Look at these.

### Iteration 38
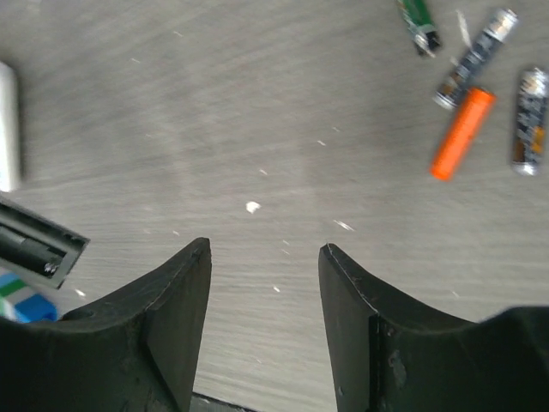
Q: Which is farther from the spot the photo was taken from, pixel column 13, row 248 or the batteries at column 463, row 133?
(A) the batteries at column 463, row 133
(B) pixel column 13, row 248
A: B
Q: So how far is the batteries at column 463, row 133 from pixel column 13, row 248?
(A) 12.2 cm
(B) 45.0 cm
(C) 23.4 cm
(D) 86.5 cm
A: C

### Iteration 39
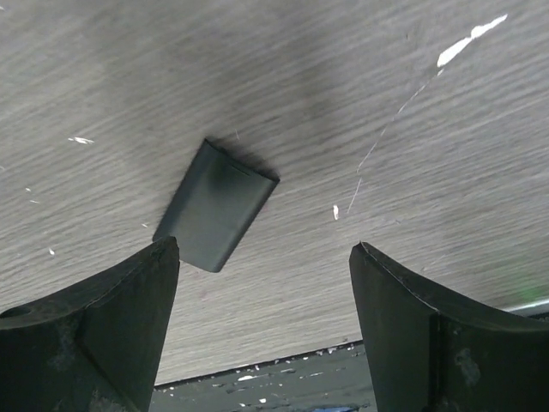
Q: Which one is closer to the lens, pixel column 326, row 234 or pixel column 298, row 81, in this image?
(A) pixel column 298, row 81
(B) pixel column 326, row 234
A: A

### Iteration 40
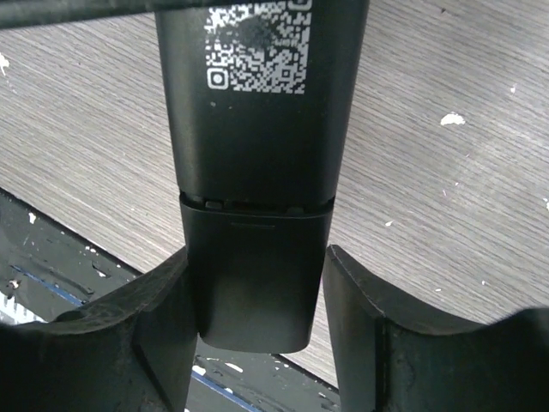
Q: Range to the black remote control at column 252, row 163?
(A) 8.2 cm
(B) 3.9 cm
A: A
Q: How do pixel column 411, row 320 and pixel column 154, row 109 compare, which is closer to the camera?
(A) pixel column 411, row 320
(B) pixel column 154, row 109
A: A
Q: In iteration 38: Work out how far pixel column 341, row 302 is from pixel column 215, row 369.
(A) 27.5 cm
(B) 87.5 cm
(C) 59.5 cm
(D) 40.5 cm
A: A
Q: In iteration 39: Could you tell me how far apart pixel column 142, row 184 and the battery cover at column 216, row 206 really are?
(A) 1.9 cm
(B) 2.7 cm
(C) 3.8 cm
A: C
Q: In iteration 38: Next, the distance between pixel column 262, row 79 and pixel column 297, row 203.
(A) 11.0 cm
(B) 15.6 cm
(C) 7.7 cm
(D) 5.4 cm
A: C
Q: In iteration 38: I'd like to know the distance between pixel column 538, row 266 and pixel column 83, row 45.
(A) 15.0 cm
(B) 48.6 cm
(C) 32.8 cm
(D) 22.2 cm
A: C
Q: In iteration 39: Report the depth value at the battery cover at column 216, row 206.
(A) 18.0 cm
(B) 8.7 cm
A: A
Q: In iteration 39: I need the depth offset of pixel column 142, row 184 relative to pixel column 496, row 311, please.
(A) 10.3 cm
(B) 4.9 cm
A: A
